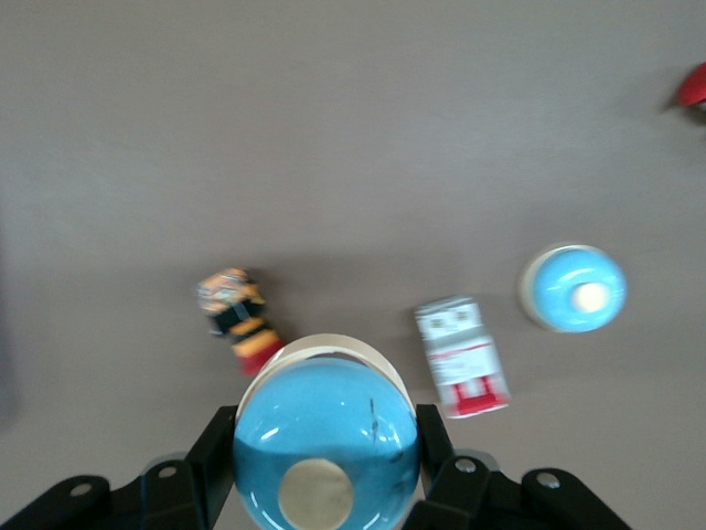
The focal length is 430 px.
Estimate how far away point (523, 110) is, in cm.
30.2
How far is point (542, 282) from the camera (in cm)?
29.3
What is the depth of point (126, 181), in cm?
33.2
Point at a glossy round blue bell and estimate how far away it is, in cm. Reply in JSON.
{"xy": [571, 287], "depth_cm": 28.0}
